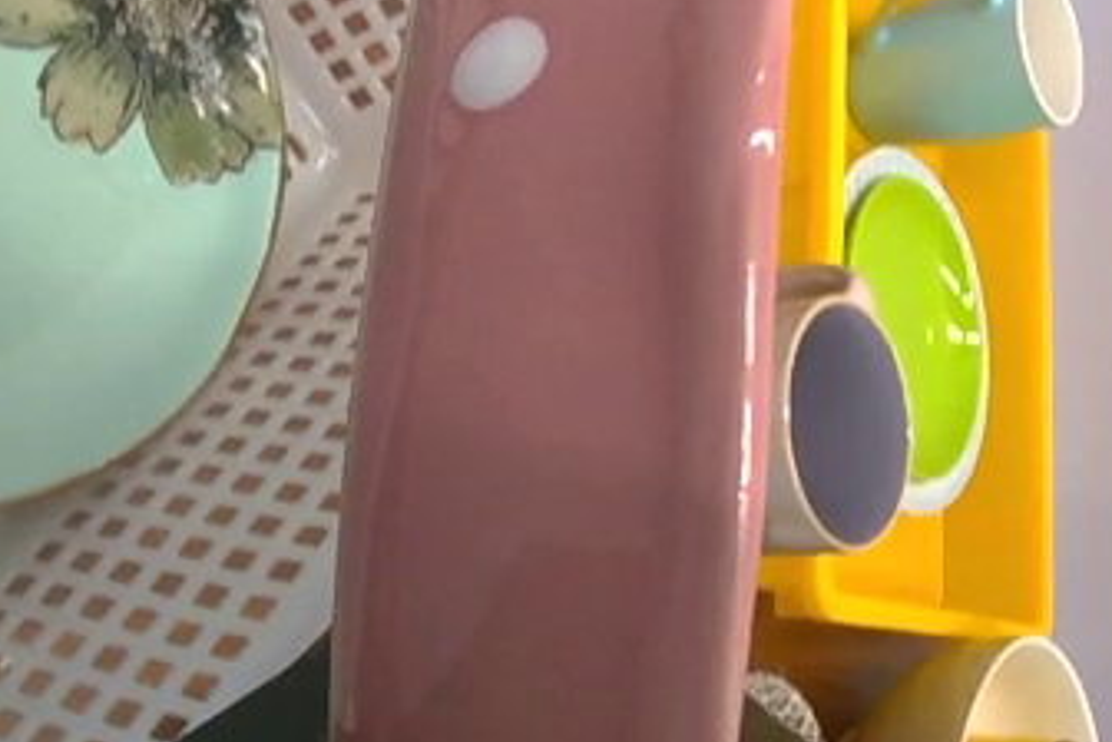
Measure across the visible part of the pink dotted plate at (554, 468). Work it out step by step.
Real size ≈ 2.2 cm
Opposite edges: (363, 332), (765, 372)
Size in the image = √((765 - 363)² + (372 - 332)²) = 404 px
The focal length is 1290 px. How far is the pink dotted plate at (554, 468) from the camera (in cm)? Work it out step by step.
Distance from the camera = focal length × real size / size in the image = 1290 × 2.2 / 404 = 7.0 cm
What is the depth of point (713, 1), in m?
0.070
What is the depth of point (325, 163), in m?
0.404
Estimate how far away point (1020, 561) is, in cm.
69.1
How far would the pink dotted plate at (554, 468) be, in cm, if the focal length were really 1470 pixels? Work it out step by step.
Distance from the camera = focal length × real size / size in the image = 1470 × 2.2 / 404 = 8.0 cm
